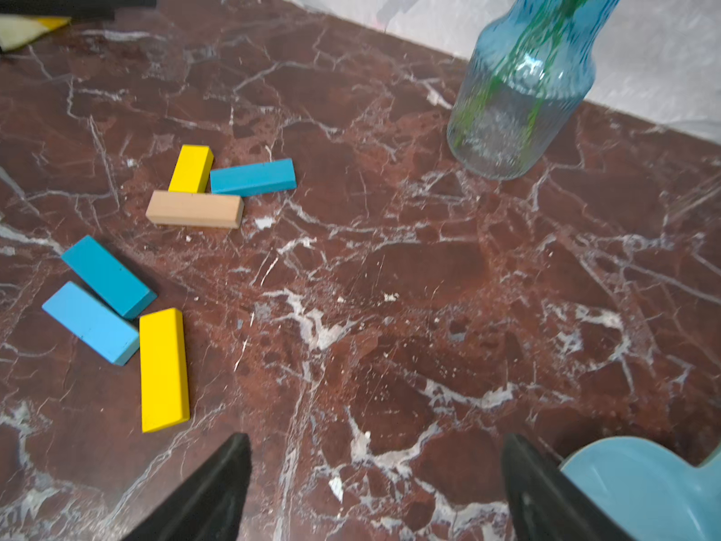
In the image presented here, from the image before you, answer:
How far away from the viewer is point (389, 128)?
1.332 ft

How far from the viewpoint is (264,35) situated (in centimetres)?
46.8

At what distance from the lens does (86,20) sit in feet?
1.510

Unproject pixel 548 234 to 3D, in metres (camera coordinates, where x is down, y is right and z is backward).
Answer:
(-0.040, 0.225, -0.352)

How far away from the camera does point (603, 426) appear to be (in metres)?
0.272

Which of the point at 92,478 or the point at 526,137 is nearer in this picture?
the point at 92,478

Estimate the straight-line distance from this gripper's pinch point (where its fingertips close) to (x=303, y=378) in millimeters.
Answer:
198

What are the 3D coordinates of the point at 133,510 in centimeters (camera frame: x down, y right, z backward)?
(16.9, -17.1, -23.8)

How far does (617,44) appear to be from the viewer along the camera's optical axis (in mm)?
410

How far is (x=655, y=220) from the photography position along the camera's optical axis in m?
0.367

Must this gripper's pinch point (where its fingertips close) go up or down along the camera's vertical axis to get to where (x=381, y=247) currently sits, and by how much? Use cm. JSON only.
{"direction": "up", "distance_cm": 7.4}

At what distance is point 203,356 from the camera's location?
284mm

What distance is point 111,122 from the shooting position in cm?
38.9

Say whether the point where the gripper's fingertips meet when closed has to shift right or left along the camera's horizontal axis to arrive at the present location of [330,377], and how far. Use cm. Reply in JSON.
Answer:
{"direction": "left", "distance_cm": 3.2}

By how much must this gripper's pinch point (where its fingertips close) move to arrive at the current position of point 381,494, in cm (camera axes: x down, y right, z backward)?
(11.9, 1.3, -15.2)

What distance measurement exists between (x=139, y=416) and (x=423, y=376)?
0.245 metres

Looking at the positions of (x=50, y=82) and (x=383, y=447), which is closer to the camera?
(x=383, y=447)

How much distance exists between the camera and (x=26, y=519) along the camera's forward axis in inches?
9.24

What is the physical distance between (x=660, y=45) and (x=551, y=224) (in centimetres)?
29.5

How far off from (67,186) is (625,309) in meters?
0.625

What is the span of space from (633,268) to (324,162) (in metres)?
0.385

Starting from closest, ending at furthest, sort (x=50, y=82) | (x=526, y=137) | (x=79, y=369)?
(x=79, y=369)
(x=526, y=137)
(x=50, y=82)

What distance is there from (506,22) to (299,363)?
1.215ft

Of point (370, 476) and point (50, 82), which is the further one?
point (50, 82)

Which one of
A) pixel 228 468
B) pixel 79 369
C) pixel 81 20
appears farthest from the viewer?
pixel 81 20

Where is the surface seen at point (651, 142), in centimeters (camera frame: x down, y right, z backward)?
(-17.3, 42.3, -41.9)

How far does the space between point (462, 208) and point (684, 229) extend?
28.9 centimetres
